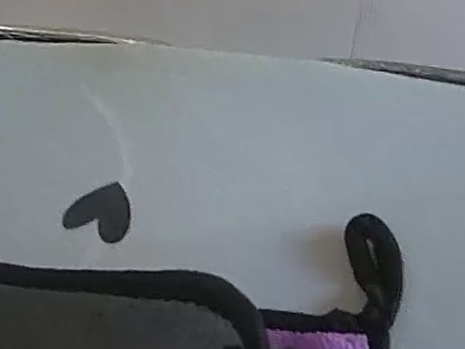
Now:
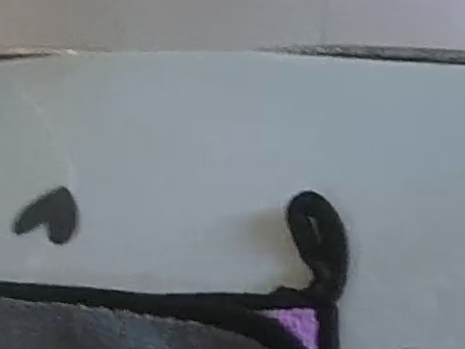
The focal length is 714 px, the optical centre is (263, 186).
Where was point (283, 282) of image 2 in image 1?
[337, 304]
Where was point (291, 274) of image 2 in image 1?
[345, 296]
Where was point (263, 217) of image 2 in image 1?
[319, 233]
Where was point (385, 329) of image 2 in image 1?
out of view
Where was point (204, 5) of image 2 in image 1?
out of view
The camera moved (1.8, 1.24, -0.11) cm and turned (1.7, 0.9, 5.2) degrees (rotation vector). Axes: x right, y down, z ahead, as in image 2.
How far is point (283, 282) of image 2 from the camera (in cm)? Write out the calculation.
Same point in image 1: (337, 304)
Lens distortion: small
Without the rotation = (337, 304) rotated by (-1.7, -0.9, -5.2) degrees = (337, 319)
Disparity in x = 337 - 283 = 54 px
Pixels from centre = 337 - 263 = 74 px
Depth = (focal length * move right - pixels from centre * move ahead) / disparity = (714 * 1.8 - 74 * (-0.11)) / 54 = (1285.2 - (-8.14)) / 54 = 1293.34 / 54 = 24.0 cm
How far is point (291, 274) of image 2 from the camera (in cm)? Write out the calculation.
Same point in image 1: (345, 296)
Lens distortion: small
Without the rotation = (345, 296) rotated by (-1.7, -0.9, -5.2) degrees = (345, 310)
Disparity in x = 345 - 291 = 54 px
Pixels from centre = 345 - 263 = 82 px
Depth = (focal length * move right - pixels from centre * move ahead) / disparity = (714 * 1.8 - 82 * (-0.11)) / 54 = (1285.2 - (-9.02)) / 54 = 1294.22 / 54 = 24.0 cm
